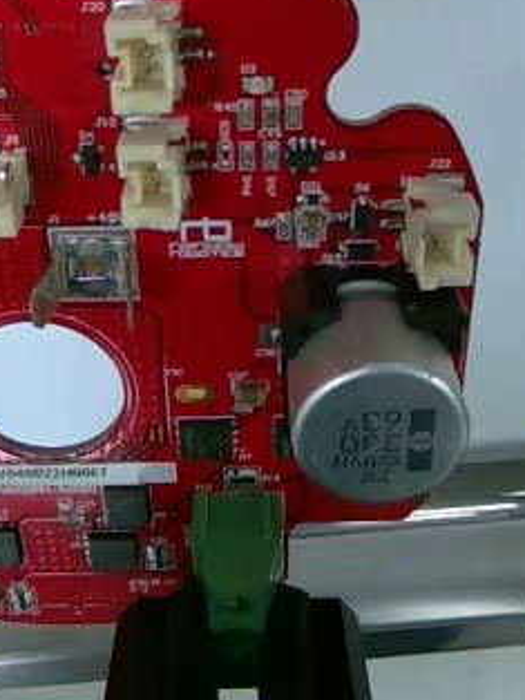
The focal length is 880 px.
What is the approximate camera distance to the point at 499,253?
0.594ft

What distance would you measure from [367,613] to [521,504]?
4.6 centimetres

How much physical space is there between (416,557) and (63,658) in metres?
0.08

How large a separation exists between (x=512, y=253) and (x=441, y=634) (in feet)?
0.28

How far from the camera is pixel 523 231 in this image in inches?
7.02

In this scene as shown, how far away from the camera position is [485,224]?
0.18m

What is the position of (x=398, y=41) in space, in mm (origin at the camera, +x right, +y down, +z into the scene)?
(24, -55, 151)

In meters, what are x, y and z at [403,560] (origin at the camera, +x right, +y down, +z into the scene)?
(0.032, 0.047, 0.210)

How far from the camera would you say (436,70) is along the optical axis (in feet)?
0.51

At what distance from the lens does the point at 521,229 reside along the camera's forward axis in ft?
0.58

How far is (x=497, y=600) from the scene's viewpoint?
20.6cm

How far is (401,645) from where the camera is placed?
0.673 ft

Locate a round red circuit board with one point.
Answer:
(72, 188)

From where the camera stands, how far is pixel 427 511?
21.4 cm
